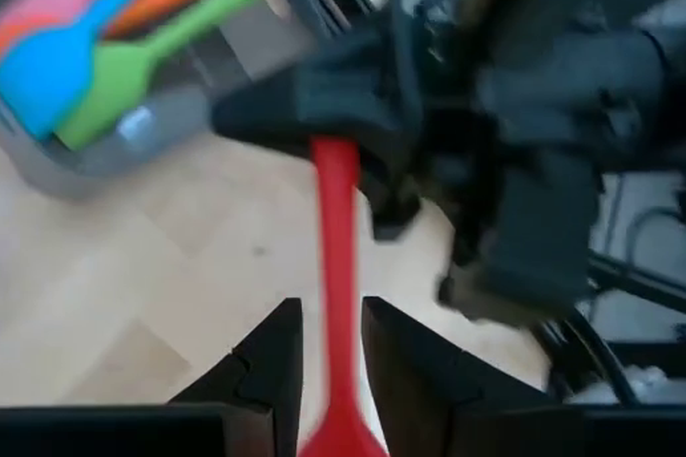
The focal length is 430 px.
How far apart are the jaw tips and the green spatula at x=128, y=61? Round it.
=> 20cm.
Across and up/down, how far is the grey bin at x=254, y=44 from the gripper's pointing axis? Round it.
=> 4cm left, 8cm up.
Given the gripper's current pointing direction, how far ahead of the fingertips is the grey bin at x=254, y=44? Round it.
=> 24cm.
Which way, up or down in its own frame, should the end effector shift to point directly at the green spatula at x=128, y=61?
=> Up.
